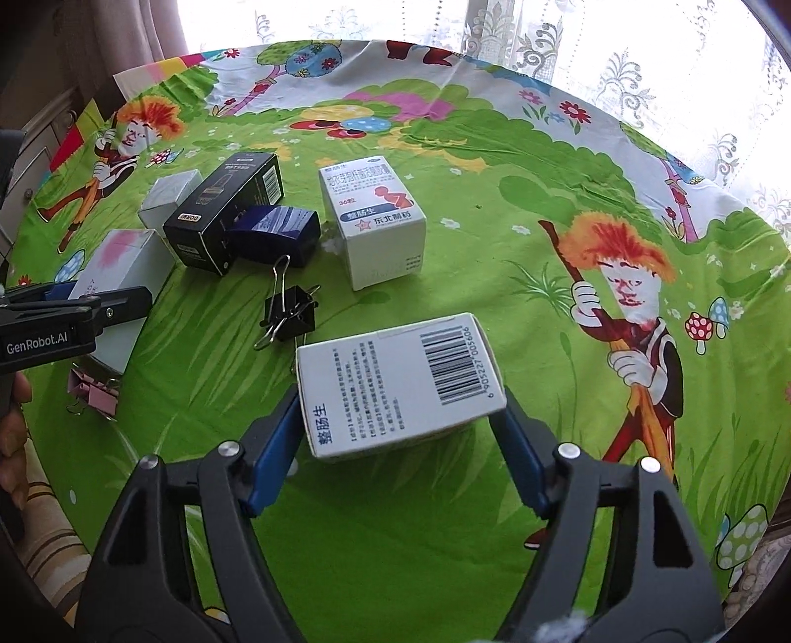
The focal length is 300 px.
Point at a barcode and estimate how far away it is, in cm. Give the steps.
Location: (452, 366)
Opposite edges: (430, 370), (472, 358)
Span in pixels = √((472 - 430)² + (370 - 358)²) = 44 px
Actual span ≈ 1.5 cm
Depth = focal length · actual span / span in pixels = 300 · 1.5 / 44 = 10.2 cm
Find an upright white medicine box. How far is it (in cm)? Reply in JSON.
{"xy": [377, 222], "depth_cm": 13.4}
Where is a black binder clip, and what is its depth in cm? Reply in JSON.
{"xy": [291, 314], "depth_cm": 13.0}
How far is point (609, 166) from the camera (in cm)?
25.1
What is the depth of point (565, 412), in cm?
13.2
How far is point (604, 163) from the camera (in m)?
0.253
